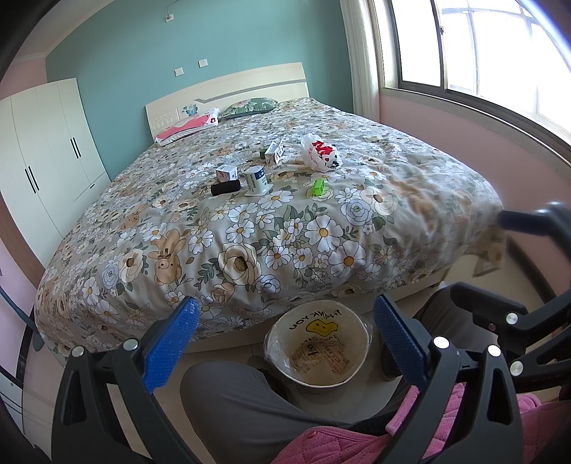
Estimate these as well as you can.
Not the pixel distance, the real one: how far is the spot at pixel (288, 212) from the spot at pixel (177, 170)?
70.5 cm.

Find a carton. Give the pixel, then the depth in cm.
(275, 152), 70.5 cm

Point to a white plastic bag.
(321, 155)

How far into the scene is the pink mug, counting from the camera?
I'd need a view that shows the pink mug, and this one doesn't.

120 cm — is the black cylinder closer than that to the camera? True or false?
True.

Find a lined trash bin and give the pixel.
(318, 352)

